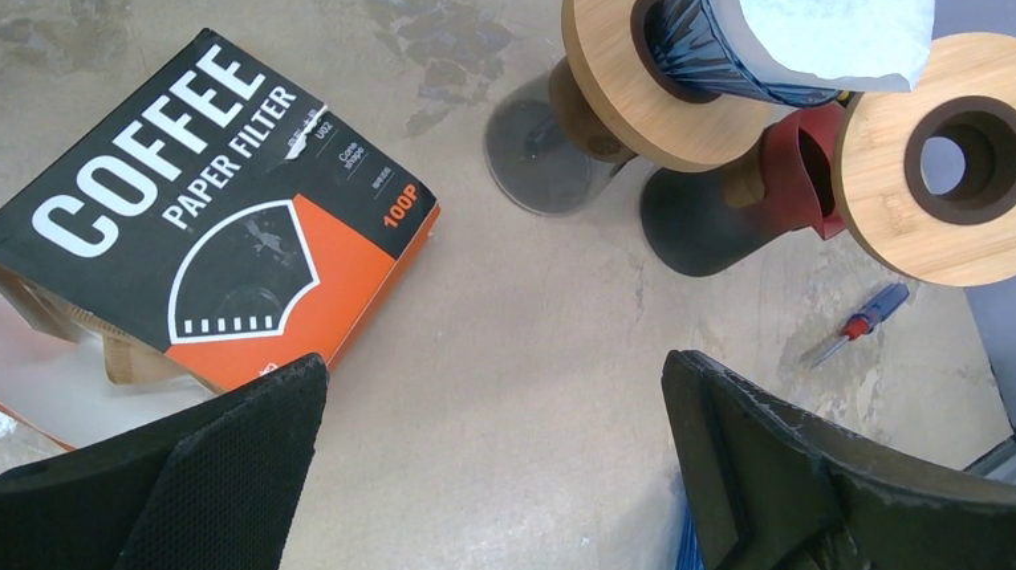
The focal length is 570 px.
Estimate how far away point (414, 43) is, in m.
0.366
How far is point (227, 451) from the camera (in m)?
0.094
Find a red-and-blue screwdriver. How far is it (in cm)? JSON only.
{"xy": [891, 297], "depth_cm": 52.1}
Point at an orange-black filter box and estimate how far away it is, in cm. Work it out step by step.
Location: (223, 224)
Edges: (84, 138), (341, 349)
Apparent span = sqrt((341 - 84)^2 + (349 - 138)^2) = 333 px
Physical span: about 13.3 cm
Distance = focal length * physical span / apparent span = 570 * 13.3 / 333 = 22.8 cm
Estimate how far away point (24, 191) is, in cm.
21.3
